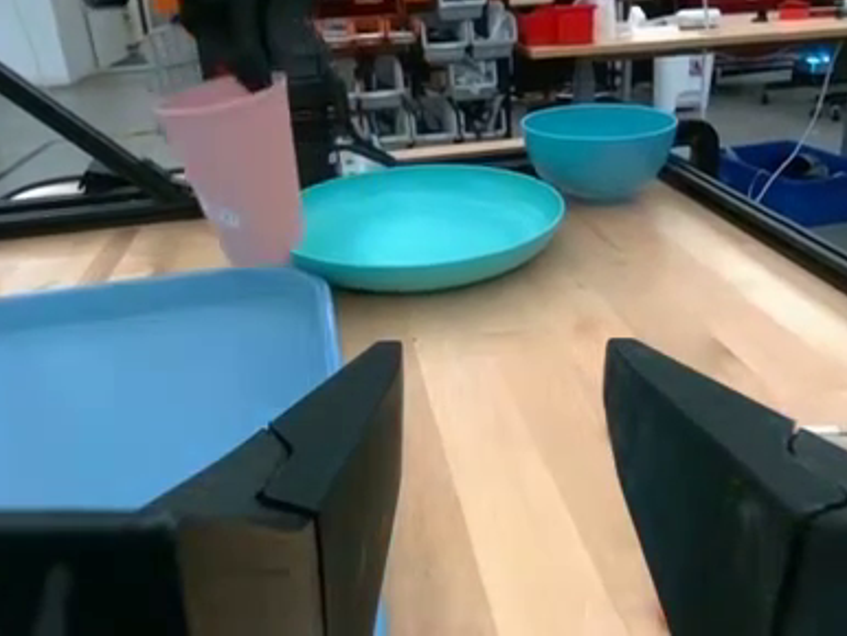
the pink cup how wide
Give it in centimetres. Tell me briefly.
Approximately 7.0 cm.
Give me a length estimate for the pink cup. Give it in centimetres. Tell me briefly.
About 12.6 cm, I think.
